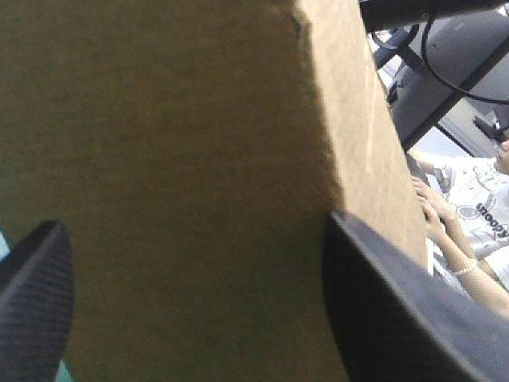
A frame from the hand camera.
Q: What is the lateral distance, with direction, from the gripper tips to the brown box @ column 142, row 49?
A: Left by 12 millimetres.
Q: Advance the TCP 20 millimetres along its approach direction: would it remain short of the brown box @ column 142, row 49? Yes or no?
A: No.
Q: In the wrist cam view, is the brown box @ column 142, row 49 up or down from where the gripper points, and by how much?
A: Up by 44 millimetres.
